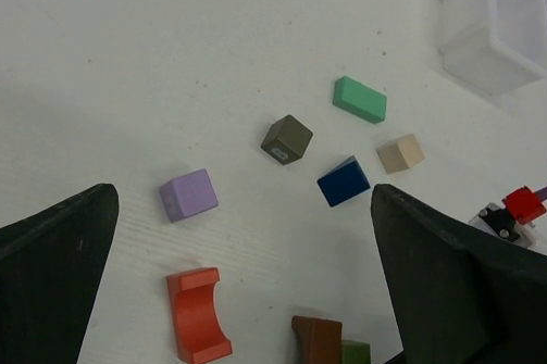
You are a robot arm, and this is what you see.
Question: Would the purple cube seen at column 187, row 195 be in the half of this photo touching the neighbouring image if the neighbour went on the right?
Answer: no

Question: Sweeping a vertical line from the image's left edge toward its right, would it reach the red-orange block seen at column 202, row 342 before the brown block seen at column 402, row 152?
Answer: yes

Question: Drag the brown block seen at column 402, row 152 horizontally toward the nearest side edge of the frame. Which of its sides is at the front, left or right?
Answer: right

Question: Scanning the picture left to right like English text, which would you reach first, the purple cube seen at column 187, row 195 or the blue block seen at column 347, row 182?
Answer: the purple cube

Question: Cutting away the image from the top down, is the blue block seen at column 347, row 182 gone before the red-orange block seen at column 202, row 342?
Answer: yes

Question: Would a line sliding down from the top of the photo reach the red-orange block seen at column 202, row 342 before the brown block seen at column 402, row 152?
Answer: no

